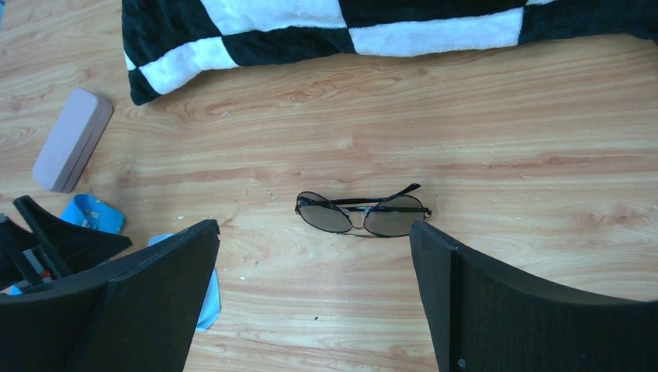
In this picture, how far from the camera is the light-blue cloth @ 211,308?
Around 400 millimetres
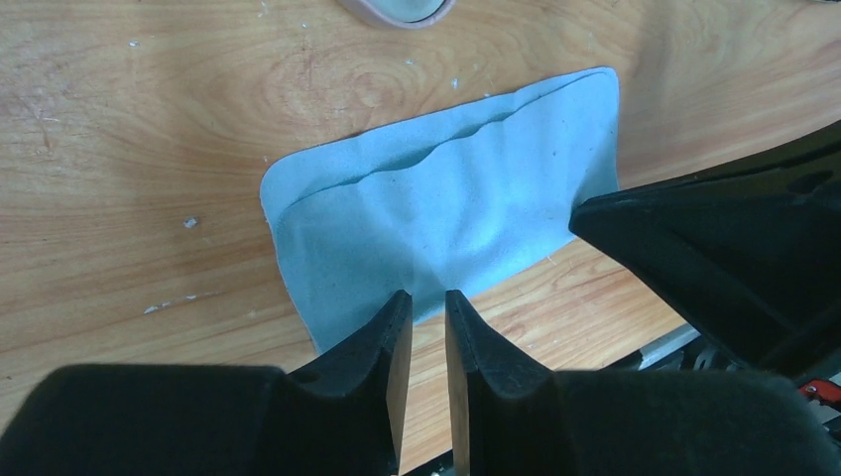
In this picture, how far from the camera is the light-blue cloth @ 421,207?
Around 140 millimetres
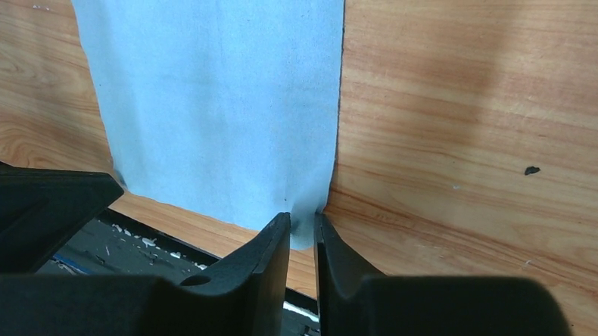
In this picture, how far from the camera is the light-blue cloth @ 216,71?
Around 142 millimetres
